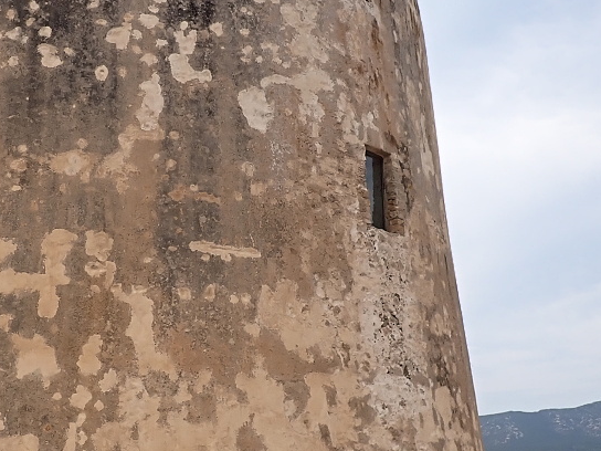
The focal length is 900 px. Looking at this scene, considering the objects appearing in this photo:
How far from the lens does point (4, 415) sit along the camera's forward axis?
8182 mm

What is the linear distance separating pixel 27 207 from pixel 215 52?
2774 mm

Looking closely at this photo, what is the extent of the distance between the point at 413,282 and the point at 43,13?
5343 millimetres

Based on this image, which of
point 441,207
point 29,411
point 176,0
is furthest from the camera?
point 441,207

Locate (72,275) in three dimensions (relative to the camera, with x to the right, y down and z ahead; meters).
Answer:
(-2.25, 0.50, 8.69)

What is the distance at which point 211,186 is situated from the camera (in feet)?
31.0

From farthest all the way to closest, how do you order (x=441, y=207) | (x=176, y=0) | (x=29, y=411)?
(x=441, y=207)
(x=176, y=0)
(x=29, y=411)

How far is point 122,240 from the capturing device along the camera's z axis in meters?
8.94

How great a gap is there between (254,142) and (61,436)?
374 cm

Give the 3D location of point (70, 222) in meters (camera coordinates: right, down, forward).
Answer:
(-2.32, -0.02, 8.86)

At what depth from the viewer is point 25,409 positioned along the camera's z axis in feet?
27.0

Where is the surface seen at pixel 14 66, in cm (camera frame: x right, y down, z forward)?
(-305, -170, 925)

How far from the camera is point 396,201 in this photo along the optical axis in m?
11.3

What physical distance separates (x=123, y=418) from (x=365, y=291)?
10.5 feet

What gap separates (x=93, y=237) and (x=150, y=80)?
1.88m

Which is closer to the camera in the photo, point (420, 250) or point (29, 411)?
point (29, 411)

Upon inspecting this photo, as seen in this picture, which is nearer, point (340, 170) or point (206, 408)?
point (206, 408)

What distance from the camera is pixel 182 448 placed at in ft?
28.0

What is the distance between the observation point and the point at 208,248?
924 cm

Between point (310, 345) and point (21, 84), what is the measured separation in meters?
4.12

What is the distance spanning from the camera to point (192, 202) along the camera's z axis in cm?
930

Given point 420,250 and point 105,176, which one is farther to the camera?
point 420,250

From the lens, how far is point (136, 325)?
28.6 feet
